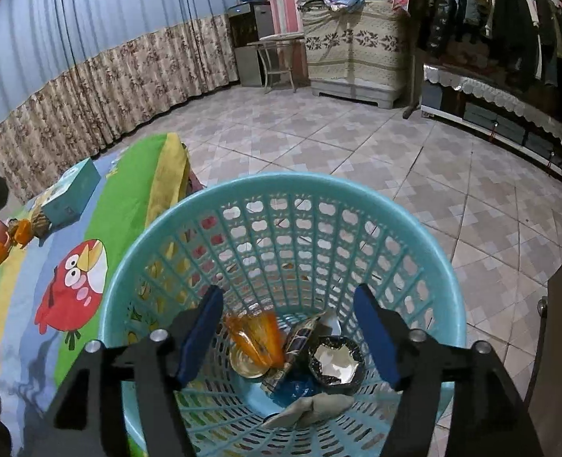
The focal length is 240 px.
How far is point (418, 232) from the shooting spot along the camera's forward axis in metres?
0.157

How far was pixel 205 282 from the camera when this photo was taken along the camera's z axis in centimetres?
25.5

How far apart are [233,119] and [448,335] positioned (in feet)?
6.223

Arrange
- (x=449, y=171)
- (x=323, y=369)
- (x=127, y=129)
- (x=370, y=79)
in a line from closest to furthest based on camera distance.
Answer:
(x=323, y=369) < (x=449, y=171) < (x=370, y=79) < (x=127, y=129)

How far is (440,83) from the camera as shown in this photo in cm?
118.6

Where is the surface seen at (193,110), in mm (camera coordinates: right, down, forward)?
(-879, -1166, 2115)

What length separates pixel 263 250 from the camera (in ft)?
0.893

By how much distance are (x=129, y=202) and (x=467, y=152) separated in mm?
1588

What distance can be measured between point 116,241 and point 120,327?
0.110 metres

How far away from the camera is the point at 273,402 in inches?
9.88

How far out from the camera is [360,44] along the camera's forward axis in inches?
51.19

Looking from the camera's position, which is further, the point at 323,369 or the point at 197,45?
the point at 197,45

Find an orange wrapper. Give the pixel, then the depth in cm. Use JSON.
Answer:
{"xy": [253, 337], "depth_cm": 27.7}

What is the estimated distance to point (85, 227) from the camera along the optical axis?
24.3 cm

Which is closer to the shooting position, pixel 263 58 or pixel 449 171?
pixel 449 171

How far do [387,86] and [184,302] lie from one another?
1845mm

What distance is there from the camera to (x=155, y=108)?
6.916 ft

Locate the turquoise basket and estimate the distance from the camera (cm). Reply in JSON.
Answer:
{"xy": [437, 272], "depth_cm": 13.8}

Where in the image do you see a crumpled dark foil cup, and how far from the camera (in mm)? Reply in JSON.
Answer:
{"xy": [336, 361], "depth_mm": 261}

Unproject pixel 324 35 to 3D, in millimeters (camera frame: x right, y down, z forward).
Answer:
(324, -1461, 1407)
